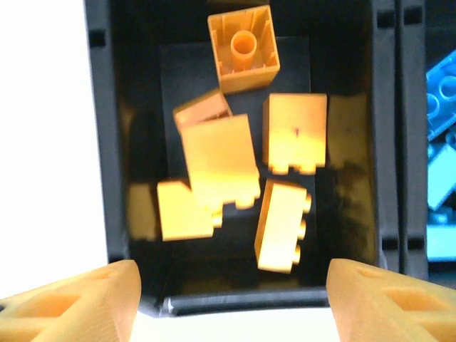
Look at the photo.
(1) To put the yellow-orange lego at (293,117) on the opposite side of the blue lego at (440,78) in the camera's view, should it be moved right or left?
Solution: right
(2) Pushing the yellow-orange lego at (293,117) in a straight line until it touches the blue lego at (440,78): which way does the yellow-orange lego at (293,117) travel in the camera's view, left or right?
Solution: right
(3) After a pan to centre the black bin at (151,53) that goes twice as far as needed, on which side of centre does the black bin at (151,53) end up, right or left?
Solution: right
